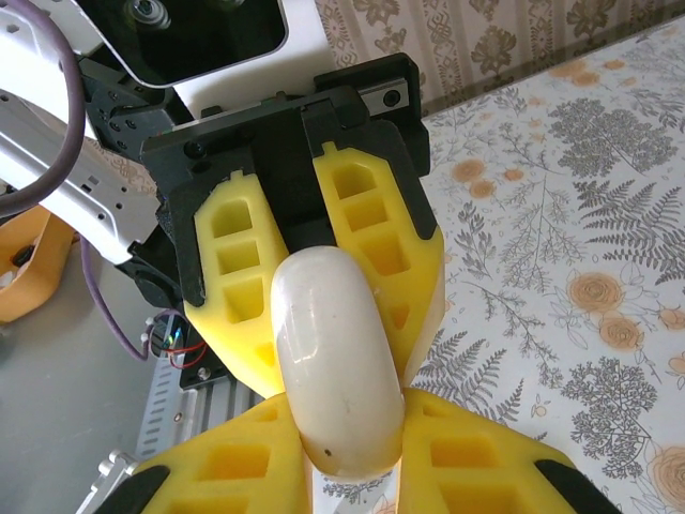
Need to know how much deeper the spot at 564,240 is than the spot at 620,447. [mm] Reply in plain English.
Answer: The depth of the spot at 564,240 exceeds that of the spot at 620,447 by 118 mm.
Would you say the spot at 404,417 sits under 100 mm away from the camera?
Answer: yes
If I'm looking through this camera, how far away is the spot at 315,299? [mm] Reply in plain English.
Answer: The spot at 315,299 is at a depth of 73 mm.
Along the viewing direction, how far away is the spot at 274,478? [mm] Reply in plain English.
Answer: Relative to the camera, the spot at 274,478 sits at a depth of 61 mm.
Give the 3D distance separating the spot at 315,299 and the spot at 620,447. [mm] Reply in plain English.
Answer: The spot at 315,299 and the spot at 620,447 sit about 311 mm from each other.
